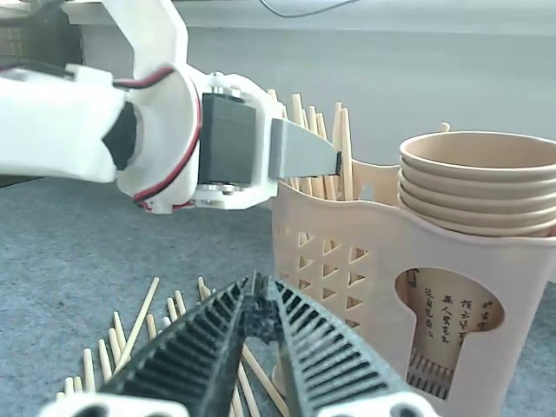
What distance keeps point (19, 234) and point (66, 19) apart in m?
0.399

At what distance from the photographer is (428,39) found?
0.409m

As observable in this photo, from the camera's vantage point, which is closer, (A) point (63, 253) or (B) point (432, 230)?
(B) point (432, 230)

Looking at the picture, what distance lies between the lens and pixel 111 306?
35.7 centimetres

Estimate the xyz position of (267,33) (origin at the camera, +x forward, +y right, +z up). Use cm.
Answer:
(49.8, -2.7, 22.3)

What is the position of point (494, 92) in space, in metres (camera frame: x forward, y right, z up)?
(0.394, 0.207, 0.117)

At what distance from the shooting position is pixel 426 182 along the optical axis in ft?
0.570

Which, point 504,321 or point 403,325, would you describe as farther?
point 403,325

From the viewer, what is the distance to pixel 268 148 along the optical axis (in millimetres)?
158

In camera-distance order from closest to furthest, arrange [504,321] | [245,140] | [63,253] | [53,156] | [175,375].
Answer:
[175,375]
[53,156]
[245,140]
[504,321]
[63,253]

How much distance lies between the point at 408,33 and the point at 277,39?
0.534ft

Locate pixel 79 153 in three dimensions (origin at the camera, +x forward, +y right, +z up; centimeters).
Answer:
(11.7, -6.2, 1.7)

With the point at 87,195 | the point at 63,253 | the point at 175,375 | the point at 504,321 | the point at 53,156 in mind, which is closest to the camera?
the point at 175,375

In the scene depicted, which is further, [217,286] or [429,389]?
[217,286]

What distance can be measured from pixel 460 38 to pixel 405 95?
0.075 meters

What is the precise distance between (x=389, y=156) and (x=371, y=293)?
29.2cm

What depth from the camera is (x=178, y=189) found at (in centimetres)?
13.3

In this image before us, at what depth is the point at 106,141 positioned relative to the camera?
12.4cm

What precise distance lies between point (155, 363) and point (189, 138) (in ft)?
0.226

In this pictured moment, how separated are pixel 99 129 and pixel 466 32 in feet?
1.208

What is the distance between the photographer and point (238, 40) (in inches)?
20.52

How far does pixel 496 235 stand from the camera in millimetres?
165

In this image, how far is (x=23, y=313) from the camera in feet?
1.126
